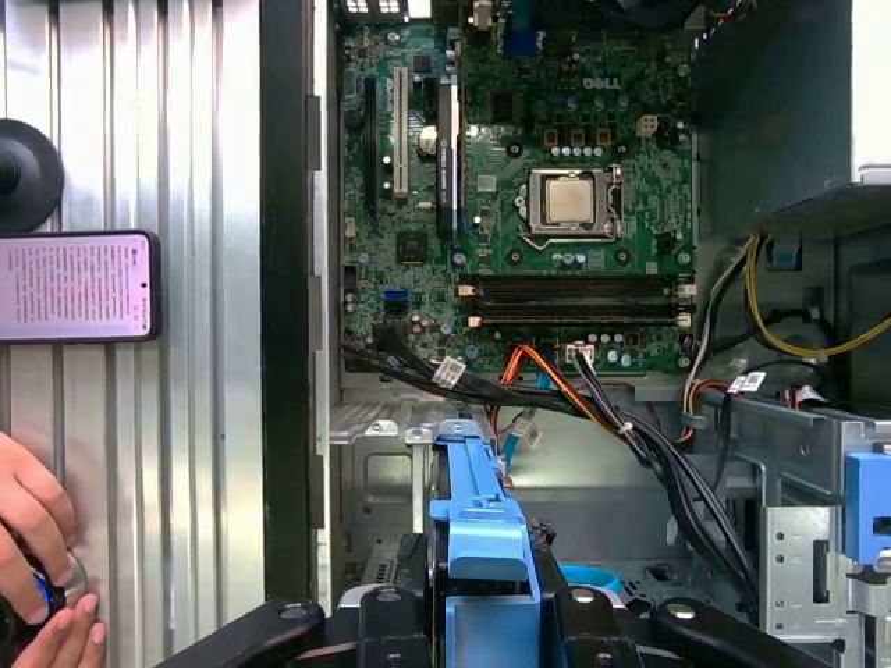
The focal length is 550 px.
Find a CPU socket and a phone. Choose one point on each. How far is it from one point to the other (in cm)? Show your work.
CPU socket: at (564, 202), depth ≈ 38.2 cm
Phone: at (73, 285), depth ≈ 39.0 cm
Difference in the image plane ≈ 35.4 cm
Depth difference = 39.0 − 38.2 = 0.8 cm
Straight-line distance = √(difference in the image plane² + depth difference²) = √(35.4² + 0.8²) = 35.4 cm
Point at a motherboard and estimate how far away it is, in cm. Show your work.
Location: (518, 166)
Edges: (345, 198), (691, 196)
Size in the image = √((691 − 345)² + (198 − 196)²) = 346 px
Physical size ≈ 24.4 cm
Depth = focal length × physical size / size in the image = 550 × 24.4 / 346 = 38.8 cm
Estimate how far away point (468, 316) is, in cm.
38.0
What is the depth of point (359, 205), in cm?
38.5
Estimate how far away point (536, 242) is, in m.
0.39
